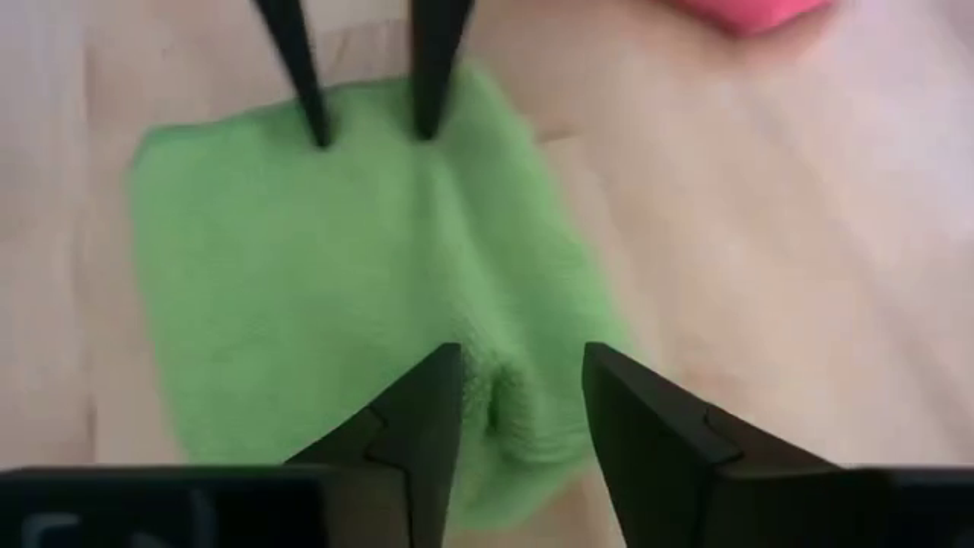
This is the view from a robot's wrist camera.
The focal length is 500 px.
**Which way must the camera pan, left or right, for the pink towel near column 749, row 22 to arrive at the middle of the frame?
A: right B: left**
A

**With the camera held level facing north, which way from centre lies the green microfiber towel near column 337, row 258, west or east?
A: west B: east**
A

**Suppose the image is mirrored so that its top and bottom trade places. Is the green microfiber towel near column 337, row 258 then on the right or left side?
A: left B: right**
A

